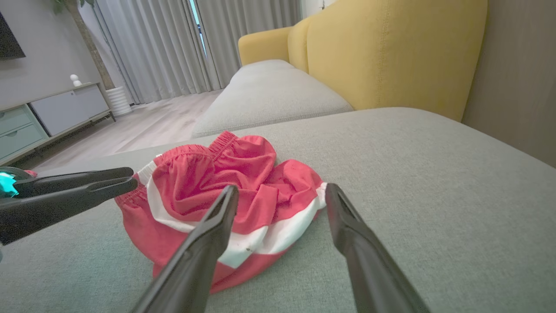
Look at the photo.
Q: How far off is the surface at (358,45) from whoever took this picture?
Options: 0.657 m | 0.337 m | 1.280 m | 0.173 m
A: 0.657 m
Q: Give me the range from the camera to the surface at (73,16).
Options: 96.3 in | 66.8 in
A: 96.3 in
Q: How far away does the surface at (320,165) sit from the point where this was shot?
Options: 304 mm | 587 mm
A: 304 mm
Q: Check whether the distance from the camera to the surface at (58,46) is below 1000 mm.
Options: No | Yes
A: No
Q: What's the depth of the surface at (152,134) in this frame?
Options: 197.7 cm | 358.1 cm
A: 197.7 cm
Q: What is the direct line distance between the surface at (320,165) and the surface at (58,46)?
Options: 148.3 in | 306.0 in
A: 148.3 in
